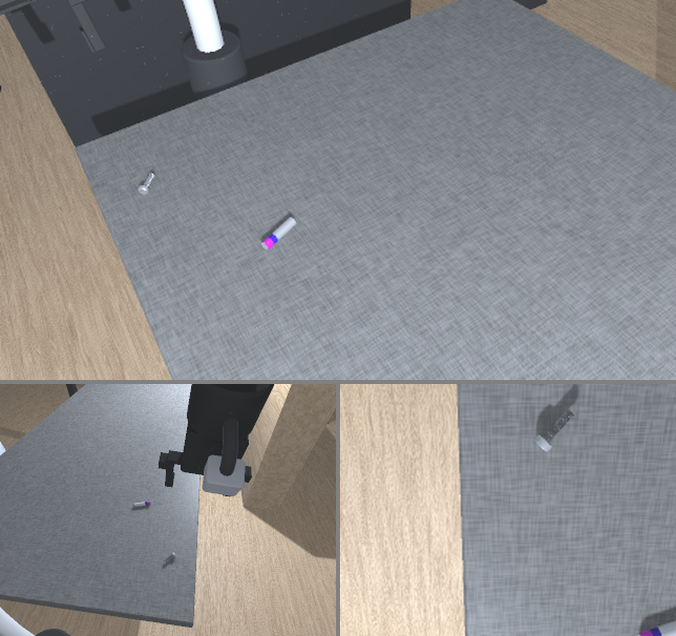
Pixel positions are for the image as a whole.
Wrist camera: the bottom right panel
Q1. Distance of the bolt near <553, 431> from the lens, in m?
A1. Its depth is about 0.272 m.

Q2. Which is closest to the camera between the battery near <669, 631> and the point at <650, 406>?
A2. The point at <650, 406>, it seems.

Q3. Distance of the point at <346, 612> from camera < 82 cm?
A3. Nope

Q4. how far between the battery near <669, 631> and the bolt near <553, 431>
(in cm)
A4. Close to 17.9 cm.

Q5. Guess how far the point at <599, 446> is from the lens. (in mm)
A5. Approximately 287 mm.

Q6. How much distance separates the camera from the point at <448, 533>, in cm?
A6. The depth is 117.7 cm.

